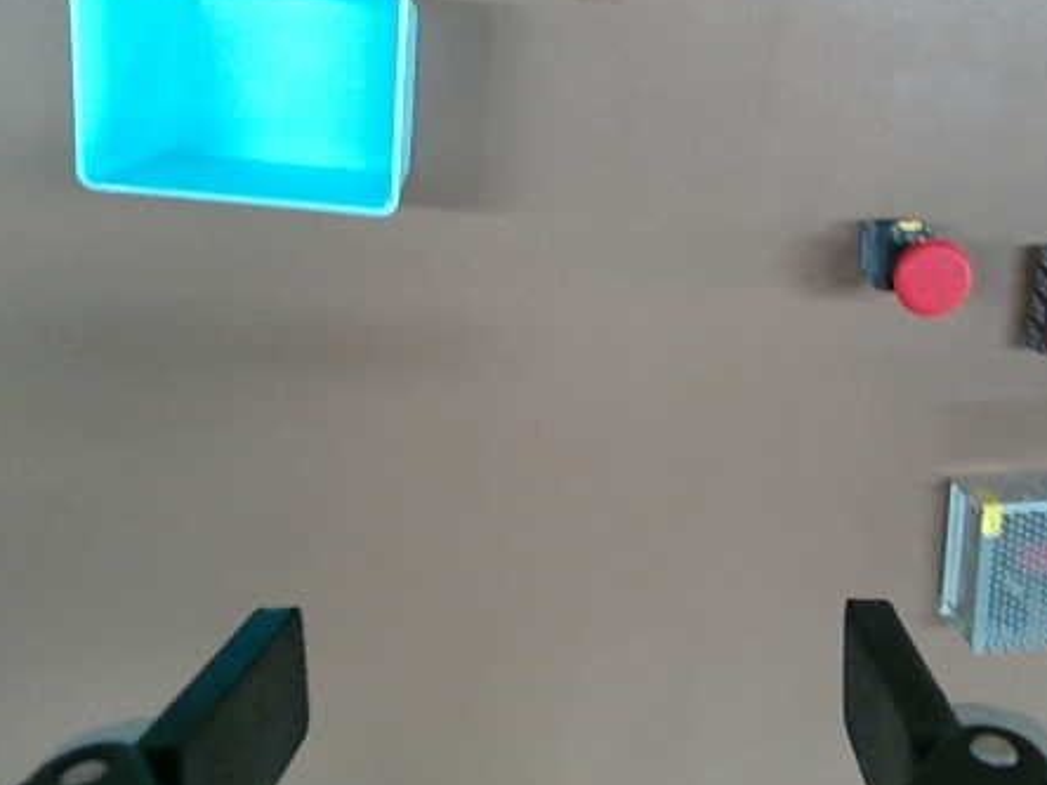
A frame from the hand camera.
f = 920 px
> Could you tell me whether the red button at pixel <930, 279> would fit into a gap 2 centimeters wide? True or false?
False
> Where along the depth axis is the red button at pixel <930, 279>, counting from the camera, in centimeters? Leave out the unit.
44.4
